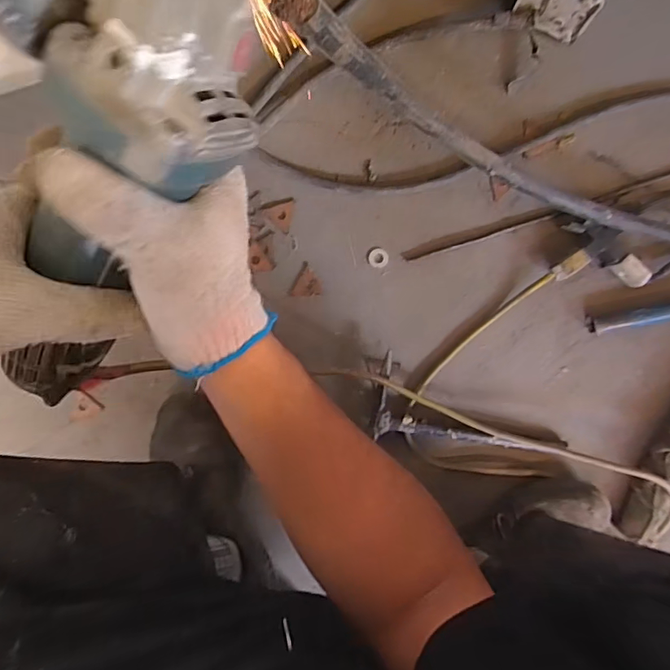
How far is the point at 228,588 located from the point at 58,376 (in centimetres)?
20.8

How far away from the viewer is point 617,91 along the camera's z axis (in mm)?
538

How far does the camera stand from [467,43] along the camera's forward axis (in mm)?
525

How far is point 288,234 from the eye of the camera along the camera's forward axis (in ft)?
1.863

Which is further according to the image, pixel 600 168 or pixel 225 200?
pixel 600 168

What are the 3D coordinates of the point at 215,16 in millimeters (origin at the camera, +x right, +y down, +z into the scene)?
(-43, -113, 162)

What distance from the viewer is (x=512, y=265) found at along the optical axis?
1.858 feet

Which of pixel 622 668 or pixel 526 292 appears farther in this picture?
pixel 526 292

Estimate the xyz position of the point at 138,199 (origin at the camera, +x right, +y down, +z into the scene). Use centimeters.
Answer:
(-7.4, -5.2, 18.0)

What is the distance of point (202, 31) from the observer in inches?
6.32

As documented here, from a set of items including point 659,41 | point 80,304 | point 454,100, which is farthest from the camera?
point 659,41

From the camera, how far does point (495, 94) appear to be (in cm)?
53.9

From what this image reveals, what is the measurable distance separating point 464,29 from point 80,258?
510mm

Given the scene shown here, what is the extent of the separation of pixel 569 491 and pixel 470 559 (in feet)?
1.130

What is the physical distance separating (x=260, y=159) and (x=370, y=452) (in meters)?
0.387

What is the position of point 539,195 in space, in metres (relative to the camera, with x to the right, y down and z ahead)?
(0.221, -0.151, 0.495)

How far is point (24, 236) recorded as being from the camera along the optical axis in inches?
8.68

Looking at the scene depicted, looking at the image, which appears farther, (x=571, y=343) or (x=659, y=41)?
(x=659, y=41)

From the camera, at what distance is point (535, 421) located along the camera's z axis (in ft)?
1.989

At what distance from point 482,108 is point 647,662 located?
20.75 inches

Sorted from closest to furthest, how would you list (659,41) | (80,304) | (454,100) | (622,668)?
(80,304)
(622,668)
(454,100)
(659,41)

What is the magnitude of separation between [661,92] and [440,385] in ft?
1.460

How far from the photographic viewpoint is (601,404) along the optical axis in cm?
61.0
